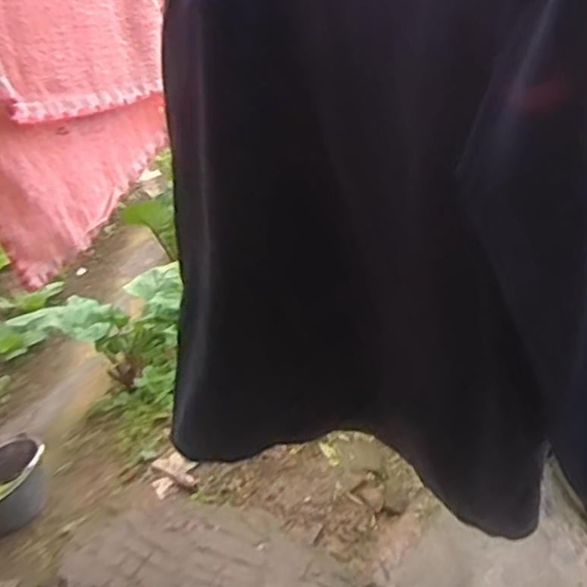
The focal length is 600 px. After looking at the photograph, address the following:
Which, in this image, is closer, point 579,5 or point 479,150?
point 579,5

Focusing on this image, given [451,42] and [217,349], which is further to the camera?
[217,349]

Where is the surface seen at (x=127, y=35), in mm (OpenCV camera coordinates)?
(-189, -301, 714)

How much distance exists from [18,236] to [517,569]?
6.018 ft

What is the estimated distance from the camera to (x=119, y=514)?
2.528m

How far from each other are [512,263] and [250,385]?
1.083 feet

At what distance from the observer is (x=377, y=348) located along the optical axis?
0.574 metres

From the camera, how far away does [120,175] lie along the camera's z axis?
770mm

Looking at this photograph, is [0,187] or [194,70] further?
[0,187]

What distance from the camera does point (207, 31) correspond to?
0.498 m

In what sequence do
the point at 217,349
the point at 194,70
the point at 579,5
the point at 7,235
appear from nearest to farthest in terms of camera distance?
1. the point at 579,5
2. the point at 194,70
3. the point at 217,349
4. the point at 7,235

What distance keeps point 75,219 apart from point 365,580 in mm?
1801

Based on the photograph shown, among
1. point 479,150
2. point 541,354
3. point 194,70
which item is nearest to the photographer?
point 479,150

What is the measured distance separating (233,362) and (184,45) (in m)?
0.289

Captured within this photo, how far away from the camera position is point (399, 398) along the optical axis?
58.7cm

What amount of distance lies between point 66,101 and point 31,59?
2.08 inches

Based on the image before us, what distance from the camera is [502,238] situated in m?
0.353

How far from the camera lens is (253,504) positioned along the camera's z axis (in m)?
2.347

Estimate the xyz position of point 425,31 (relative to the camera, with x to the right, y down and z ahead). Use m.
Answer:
(0.085, -0.173, 0.370)

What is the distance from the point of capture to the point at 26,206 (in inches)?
26.20

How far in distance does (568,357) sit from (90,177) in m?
0.552

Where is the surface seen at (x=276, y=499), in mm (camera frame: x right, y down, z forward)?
(-18, 661, 2356)

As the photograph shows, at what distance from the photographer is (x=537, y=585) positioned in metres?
1.924
